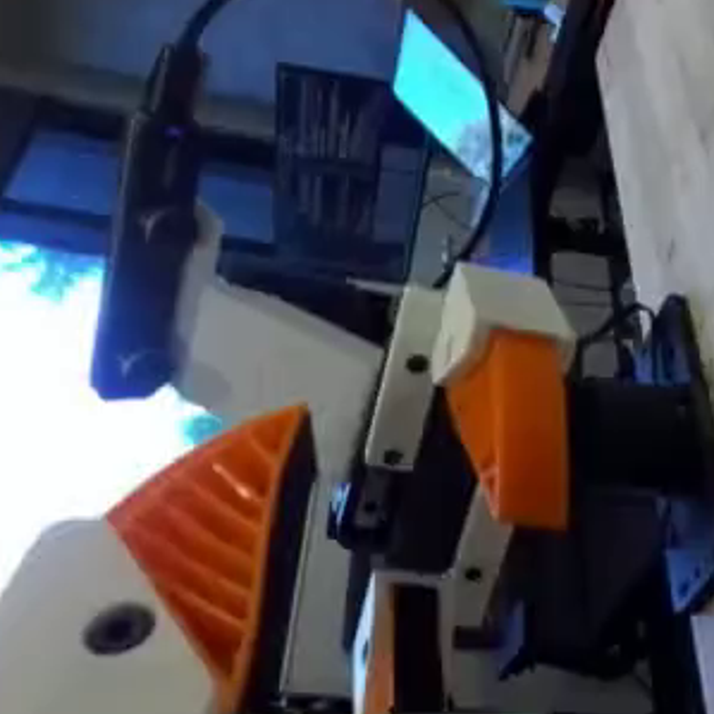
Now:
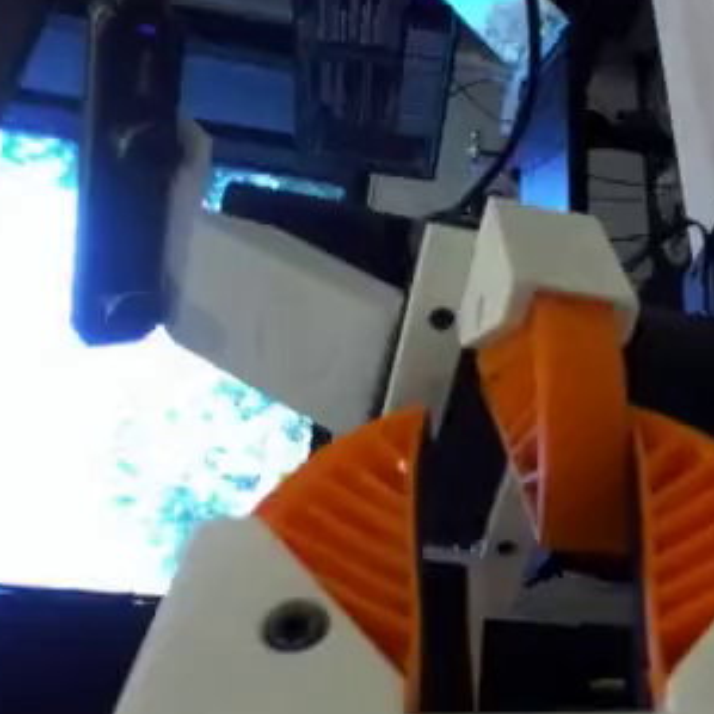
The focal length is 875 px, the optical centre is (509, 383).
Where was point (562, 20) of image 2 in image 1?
[526, 137]
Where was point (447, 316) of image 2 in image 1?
[422, 361]
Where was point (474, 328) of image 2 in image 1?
[443, 366]
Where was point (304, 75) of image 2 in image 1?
[283, 187]
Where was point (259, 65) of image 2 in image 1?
[239, 178]
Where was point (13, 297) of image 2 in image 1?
out of view
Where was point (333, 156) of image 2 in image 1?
[310, 261]
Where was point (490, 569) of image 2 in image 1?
[462, 592]
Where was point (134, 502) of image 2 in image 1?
hidden
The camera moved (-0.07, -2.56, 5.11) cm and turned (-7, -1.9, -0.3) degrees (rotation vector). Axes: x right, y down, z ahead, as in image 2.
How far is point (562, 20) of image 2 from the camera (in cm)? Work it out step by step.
Match in image 1: (526, 137)
Lens distortion: small
With the camera's turn undone = (526, 137) rotated by (7, 1.9, 0.3) degrees = (558, 17)
Parallax in x = 558 - 562 = -4 px, too small to triangulate
Depth ~ 99.2 cm
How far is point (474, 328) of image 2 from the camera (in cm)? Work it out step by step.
Match in image 1: (443, 366)
Lens distortion: small
With the camera's turn undone = (443, 366) rotated by (7, 1.9, 0.3) degrees = (472, 258)
Parallax in y = 258 - 328 = -70 px
Pixels from centre = 258 - 383 = -125 px
Depth = (focal length * move down - pixels from centre * move ahead) / parallax = (875 * (-2.56) - (-125) * 5.11) / (-70) = (-2240 - (-638.75)) / (-70) = -1601.25 / (-70) = 22.9 cm
